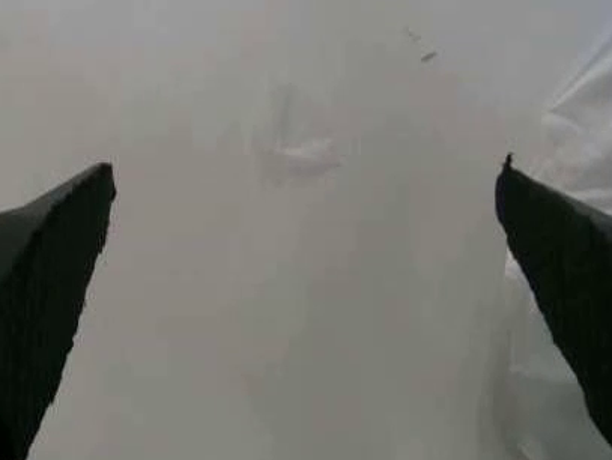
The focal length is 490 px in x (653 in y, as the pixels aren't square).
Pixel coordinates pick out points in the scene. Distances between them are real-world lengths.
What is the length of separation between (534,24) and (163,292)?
0.368 meters

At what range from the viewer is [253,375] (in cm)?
48.6

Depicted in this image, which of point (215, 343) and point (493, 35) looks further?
point (215, 343)

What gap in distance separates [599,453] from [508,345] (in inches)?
3.73

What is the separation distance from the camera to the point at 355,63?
407 mm

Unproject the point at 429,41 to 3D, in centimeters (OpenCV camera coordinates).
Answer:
(10.0, -11.5, 40.0)

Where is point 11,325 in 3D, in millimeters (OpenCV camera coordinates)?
(-50, 12, 79)

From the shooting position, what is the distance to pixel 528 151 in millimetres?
417

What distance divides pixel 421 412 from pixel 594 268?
40.6 cm

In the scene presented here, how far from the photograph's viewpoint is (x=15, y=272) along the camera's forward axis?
0.264ft

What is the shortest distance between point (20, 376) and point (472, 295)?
41.8 cm

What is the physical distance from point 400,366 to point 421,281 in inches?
2.59

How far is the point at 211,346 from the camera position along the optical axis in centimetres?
48.1

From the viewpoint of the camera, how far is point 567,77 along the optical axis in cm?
40.2

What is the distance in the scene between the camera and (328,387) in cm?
48.3

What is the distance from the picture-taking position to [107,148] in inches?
17.18

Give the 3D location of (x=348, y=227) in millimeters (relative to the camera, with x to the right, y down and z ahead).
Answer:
(37, -2, 443)

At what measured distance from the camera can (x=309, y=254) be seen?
45.2cm

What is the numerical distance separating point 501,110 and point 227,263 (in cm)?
25.7

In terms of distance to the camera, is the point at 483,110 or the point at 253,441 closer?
the point at 483,110

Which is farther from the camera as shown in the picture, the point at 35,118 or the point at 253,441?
the point at 253,441
